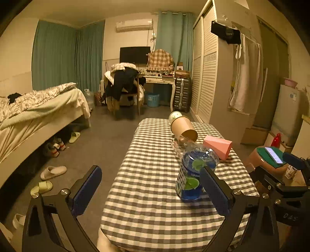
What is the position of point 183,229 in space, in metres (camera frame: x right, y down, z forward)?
(0.060, 0.178, 0.158)

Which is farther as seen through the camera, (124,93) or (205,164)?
(124,93)

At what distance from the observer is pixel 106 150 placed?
47.61 inches

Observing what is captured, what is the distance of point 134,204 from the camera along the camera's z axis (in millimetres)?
214

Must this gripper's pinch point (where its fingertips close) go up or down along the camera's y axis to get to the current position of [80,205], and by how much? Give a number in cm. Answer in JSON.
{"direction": "down", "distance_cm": 1.8}

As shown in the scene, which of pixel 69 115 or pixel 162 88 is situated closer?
pixel 69 115

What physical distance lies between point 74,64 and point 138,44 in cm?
199.8

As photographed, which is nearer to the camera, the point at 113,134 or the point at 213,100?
the point at 213,100

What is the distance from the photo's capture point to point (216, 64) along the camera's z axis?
101.7 centimetres

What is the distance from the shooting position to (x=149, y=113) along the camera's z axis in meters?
2.33

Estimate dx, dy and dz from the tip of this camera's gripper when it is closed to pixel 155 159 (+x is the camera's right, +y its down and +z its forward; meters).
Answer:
(0.013, 0.047, 0.220)

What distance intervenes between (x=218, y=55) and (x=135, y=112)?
1773mm

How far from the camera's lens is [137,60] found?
2.46 meters

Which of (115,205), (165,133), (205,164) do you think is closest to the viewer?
(205,164)

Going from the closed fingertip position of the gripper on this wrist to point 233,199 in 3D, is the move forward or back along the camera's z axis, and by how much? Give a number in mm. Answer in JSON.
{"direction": "back", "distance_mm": 74}

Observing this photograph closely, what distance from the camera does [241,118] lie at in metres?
1.23

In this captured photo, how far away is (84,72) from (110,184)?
3381mm

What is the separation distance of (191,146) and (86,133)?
1.63m

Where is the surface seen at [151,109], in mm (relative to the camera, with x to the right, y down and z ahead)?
(21, -502, 2562)

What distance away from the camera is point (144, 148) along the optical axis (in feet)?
1.31

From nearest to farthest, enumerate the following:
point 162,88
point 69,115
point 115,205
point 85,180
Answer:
point 85,180
point 115,205
point 69,115
point 162,88

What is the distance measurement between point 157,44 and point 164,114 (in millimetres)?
1742

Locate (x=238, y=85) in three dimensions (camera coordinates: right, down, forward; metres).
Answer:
(1.031, -0.555, 1.041)

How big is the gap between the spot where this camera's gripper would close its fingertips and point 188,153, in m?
0.10

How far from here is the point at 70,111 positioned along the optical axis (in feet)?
3.93

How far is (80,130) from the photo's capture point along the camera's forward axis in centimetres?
157.9

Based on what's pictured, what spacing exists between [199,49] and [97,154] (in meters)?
2.36
